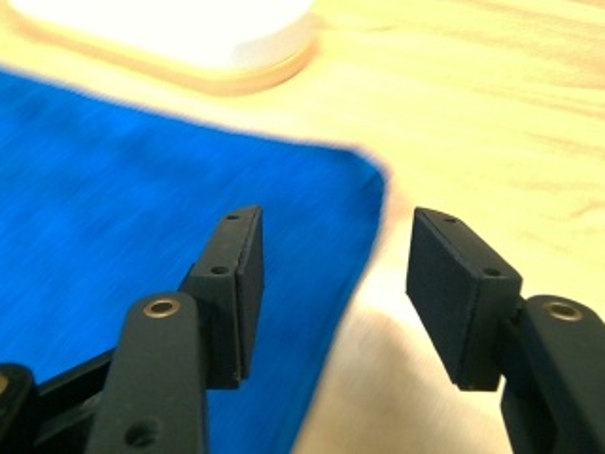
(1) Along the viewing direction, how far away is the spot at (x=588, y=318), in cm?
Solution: approximately 6.6 cm
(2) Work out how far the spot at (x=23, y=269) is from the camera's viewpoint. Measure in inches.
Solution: approximately 5.5 in
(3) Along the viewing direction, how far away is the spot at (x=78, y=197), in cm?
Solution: approximately 15.6 cm
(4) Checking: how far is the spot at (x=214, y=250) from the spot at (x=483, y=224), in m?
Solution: approximately 0.098 m
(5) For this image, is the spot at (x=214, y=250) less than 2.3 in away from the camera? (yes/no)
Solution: no
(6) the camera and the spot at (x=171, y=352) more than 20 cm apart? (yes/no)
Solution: no
